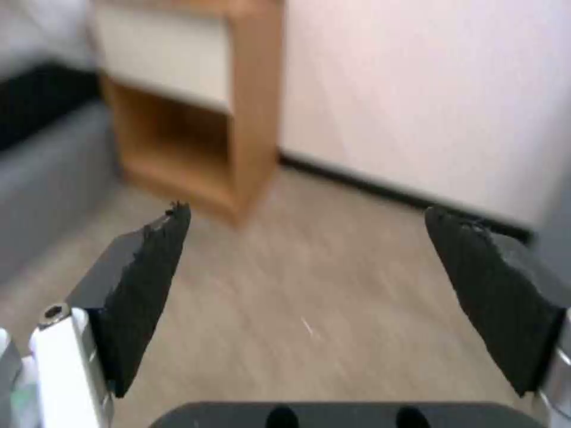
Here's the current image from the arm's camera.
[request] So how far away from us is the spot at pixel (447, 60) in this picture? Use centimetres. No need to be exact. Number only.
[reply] 77
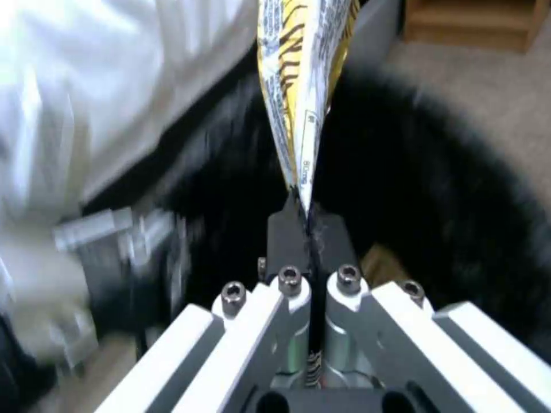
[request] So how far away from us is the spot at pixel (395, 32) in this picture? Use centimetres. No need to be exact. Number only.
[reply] 108
